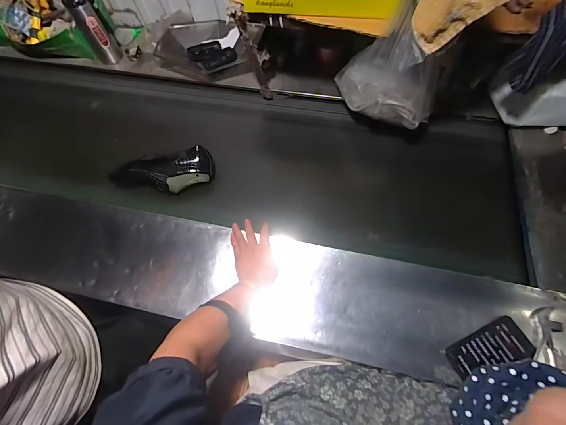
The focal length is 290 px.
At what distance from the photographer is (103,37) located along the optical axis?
0.925m

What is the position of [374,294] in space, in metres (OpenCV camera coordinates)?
(0.200, 0.179, 0.638)

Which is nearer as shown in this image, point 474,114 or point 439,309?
point 439,309

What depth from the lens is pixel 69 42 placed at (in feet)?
3.141

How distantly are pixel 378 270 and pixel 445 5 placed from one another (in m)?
0.504

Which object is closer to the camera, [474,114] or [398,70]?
[398,70]

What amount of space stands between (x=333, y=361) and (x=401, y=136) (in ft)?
2.115

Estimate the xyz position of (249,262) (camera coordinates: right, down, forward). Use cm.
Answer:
(-7.7, 11.3, 66.0)

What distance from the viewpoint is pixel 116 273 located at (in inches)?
26.71

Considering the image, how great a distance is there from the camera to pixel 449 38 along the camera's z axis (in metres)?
0.529

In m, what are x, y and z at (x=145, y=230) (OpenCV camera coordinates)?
(-0.336, 0.043, 0.715)

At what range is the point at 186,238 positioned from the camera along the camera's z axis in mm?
699

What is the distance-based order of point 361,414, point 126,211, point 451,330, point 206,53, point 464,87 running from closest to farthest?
point 361,414 < point 451,330 < point 126,211 < point 464,87 < point 206,53

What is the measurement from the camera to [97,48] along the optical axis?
3.176ft

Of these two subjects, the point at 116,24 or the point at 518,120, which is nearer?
the point at 518,120

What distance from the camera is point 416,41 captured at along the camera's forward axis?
0.555m

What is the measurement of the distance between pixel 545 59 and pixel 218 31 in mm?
915

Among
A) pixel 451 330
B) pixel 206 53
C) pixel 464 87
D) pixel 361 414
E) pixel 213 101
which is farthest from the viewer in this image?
pixel 213 101

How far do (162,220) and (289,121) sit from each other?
520 mm

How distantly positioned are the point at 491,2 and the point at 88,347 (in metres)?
0.875

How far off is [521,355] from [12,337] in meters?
0.869

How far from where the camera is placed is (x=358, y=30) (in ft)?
2.074

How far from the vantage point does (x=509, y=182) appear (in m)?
0.757
